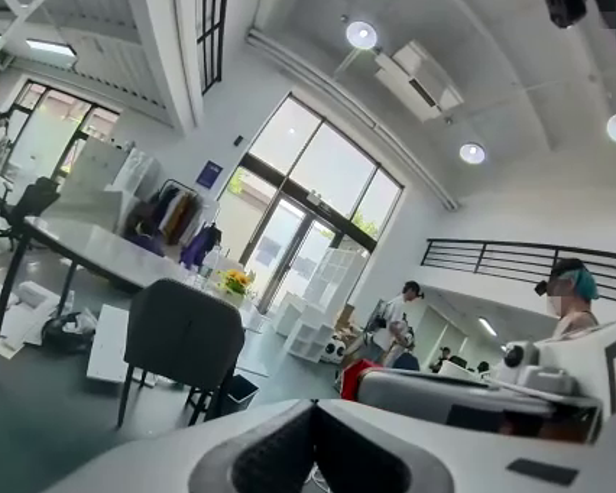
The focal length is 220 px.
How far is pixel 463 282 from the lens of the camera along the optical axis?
3829mm

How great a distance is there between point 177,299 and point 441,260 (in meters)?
5.494

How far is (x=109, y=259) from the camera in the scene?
702mm

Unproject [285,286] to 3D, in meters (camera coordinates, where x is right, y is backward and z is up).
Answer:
(-0.473, -4.497, -0.840)

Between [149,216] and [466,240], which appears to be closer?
[149,216]

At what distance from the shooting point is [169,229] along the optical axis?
312.6 cm

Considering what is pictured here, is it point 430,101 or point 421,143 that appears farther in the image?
point 421,143

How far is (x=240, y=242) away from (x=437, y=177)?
16.345 feet

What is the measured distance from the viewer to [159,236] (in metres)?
3.119

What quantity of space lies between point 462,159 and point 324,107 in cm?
362.1

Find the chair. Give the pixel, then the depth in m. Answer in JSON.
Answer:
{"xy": [182, 337], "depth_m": 0.644}

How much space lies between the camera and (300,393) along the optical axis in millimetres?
1864

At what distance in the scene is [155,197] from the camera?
323.5cm

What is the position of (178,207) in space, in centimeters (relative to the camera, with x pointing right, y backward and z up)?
(-199.9, -317.2, 66.5)

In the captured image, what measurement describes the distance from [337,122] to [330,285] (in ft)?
11.957

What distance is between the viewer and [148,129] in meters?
3.326

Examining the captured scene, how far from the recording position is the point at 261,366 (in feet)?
6.782

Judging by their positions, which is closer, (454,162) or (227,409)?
(227,409)
